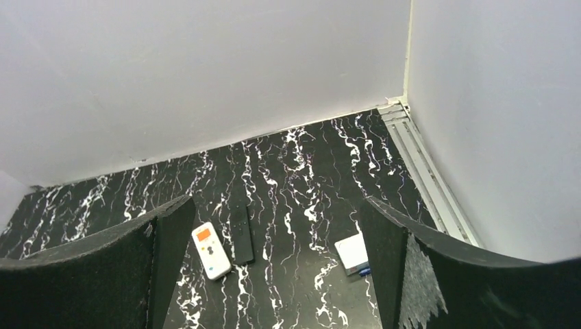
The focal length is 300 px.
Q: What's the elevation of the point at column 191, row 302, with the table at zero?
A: Measured up from the table, the point at column 191, row 302 is at 0.0cm.
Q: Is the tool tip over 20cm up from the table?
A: Yes
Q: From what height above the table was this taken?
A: The lens's height over the table is 55.9cm.
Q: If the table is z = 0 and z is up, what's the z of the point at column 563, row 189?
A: Measured up from the table, the point at column 563, row 189 is at 22.9cm.
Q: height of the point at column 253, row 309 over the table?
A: Measured up from the table, the point at column 253, row 309 is at 0.0cm.
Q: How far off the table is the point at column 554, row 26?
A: The point at column 554, row 26 is 37.3cm above the table.
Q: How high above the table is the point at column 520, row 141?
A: Measured up from the table, the point at column 520, row 141 is at 22.8cm.
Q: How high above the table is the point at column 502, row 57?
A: The point at column 502, row 57 is 30.7cm above the table.
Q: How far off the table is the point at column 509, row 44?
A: The point at column 509, row 44 is 32.8cm above the table.
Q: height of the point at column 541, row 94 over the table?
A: Measured up from the table, the point at column 541, row 94 is at 30.4cm.
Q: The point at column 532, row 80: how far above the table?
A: The point at column 532, row 80 is 30.9cm above the table.
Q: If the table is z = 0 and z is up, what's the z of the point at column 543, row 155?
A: The point at column 543, row 155 is 24.1cm above the table.
